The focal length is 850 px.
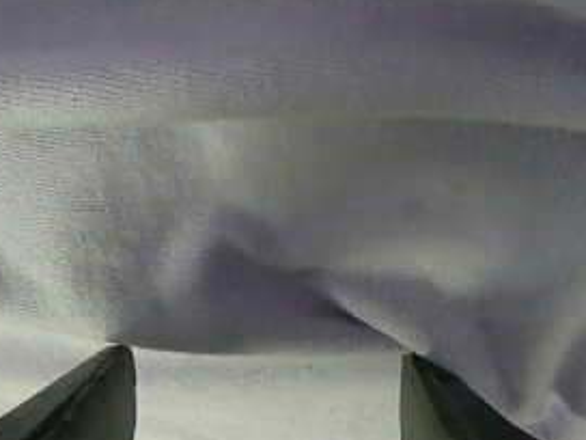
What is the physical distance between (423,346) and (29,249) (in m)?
0.076

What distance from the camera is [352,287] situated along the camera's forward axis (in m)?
0.144

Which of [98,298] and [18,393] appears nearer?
[98,298]

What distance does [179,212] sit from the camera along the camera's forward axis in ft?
0.471

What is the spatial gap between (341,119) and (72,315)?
7.5 centimetres

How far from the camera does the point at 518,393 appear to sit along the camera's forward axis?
145 mm

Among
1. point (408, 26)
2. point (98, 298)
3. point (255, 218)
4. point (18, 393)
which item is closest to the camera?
point (408, 26)

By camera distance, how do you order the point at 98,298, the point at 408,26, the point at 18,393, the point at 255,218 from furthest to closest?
the point at 18,393 → the point at 98,298 → the point at 255,218 → the point at 408,26

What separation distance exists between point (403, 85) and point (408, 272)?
0.125 ft

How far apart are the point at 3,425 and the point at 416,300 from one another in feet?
0.223

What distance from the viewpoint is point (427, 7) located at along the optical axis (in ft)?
0.349

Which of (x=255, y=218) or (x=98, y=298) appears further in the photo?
(x=98, y=298)

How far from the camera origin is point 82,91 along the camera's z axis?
121 mm

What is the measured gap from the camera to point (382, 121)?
0.119m

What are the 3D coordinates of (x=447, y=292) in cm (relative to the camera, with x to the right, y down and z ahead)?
(2.5, 1.2, 13.8)

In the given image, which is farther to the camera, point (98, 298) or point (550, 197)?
point (98, 298)

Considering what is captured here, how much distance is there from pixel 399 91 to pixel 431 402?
0.042m

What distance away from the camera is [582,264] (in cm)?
12.3

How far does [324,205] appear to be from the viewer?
0.439ft

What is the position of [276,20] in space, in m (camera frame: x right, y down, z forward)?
(-0.002, -0.026, 0.111)

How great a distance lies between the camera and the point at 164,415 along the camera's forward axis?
19.3cm

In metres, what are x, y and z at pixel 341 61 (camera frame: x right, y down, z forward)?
(0.006, -0.020, 0.110)
